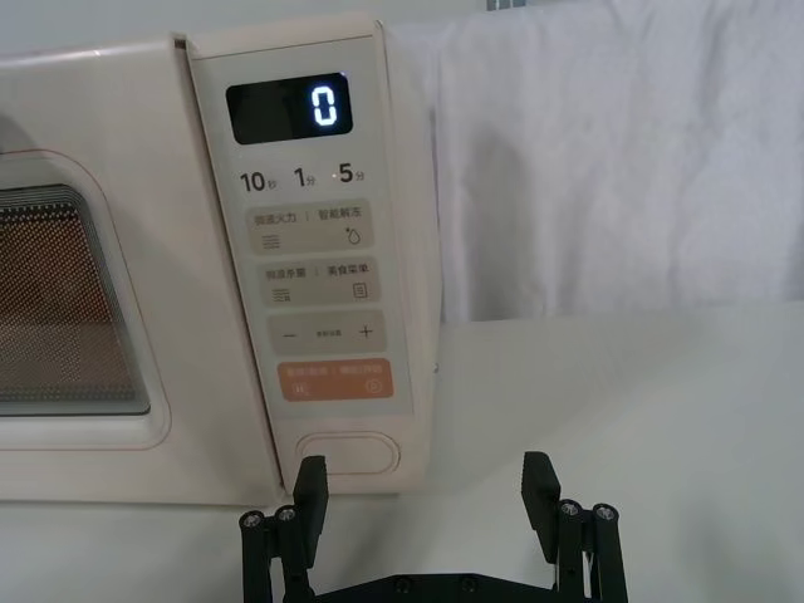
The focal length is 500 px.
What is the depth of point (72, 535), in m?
0.285
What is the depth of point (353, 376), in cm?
25.0
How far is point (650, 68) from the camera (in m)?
0.494
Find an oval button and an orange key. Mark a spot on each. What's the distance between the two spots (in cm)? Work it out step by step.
Oval button: pixel (346, 452), depth ≈ 26.9 cm
Orange key: pixel (333, 378), depth ≈ 25.2 cm
Offset in the image plane ≈ 4.3 cm
Depth offset = 26.9 − 25.2 = 1.7 cm
Total distance = √(offset in the image plane² + depth offset²) = √(4.3² + 1.7²) = 4.6 cm
